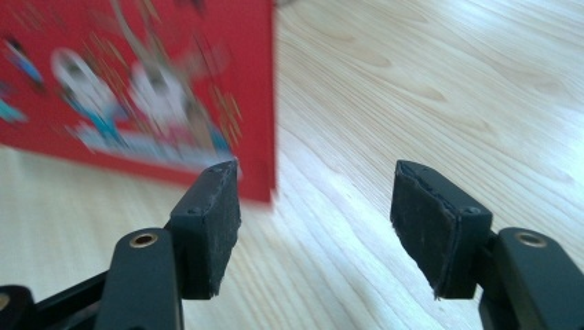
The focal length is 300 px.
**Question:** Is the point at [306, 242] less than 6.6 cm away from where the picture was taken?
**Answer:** No

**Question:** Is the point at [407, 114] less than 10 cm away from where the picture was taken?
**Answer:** No

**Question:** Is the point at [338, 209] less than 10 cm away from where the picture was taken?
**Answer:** No

